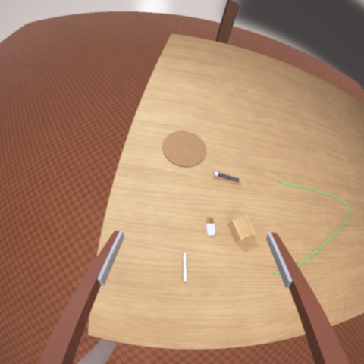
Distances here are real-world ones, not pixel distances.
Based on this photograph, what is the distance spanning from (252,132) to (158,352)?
120.3 centimetres

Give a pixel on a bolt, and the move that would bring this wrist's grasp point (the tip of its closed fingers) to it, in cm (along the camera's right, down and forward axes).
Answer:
[225,176], offset (8.3, -4.5, 29.5)

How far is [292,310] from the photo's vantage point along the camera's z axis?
30.1 cm

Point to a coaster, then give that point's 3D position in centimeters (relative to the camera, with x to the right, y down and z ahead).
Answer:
(184, 149), at (0.6, -7.3, 44.0)

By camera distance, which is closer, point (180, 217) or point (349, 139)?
point (180, 217)

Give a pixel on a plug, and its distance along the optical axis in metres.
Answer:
(210, 226), 0.361 metres

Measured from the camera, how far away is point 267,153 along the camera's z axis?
474 millimetres

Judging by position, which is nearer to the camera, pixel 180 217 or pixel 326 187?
pixel 180 217

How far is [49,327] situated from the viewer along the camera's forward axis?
80.8 centimetres

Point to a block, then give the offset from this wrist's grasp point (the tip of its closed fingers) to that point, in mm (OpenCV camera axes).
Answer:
(240, 228), offset (98, 52, 229)

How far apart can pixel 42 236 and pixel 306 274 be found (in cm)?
139.1

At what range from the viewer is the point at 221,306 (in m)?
0.301

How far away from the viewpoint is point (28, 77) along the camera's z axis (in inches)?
70.40

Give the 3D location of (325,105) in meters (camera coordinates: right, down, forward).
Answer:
(0.611, -0.337, 0.667)

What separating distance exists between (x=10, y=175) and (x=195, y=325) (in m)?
1.715

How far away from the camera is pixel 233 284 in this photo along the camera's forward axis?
0.322 metres

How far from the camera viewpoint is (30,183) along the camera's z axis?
1214 millimetres

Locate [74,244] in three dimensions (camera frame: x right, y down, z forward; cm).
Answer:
(-67.4, 38.3, 108.3)

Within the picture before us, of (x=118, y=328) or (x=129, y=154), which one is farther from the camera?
(x=129, y=154)

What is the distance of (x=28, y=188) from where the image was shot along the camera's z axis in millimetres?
1193

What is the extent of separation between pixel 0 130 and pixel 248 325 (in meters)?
2.367
